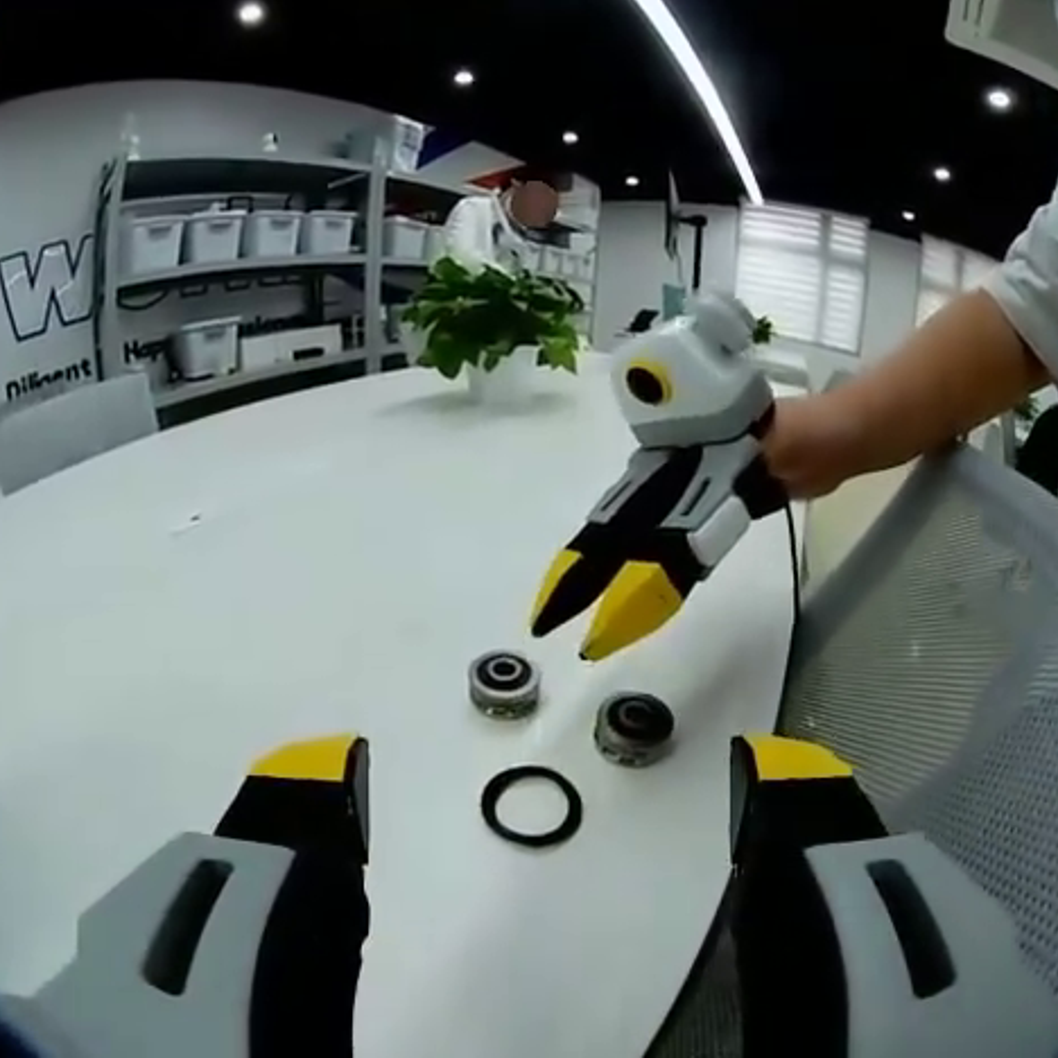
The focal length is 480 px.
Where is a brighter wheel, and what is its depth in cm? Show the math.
Location: (503, 686)
Endpoints: (469, 683), (539, 683)
Size in the image = 539 - 469 = 70 px
Physical size ≈ 3.9 cm
Depth = focal length · physical size / size in the image = 480 · 3.9 / 70 = 26.7 cm
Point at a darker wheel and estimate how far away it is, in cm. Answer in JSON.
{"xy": [638, 729], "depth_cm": 23.2}
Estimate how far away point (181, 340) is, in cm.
154.7
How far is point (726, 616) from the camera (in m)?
0.355
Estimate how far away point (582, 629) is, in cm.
33.2
